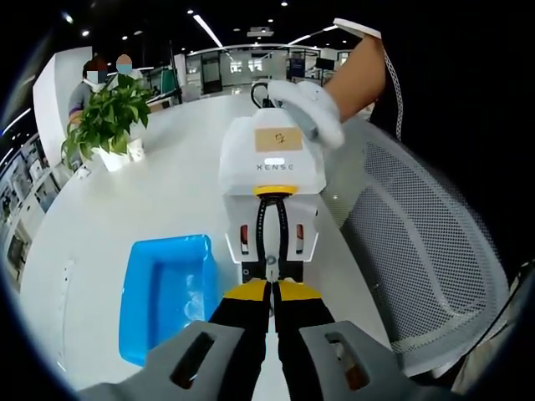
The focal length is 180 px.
Sanity check: how long is the tan sticker really (millimetres)? Tell me briefly.
The real-world length of the tan sticker comes to approximately 25 mm.
What's the depth to the blue container (millimetres)? Tell me briefly.
The z-distance from the camera to the blue container is 193 mm.
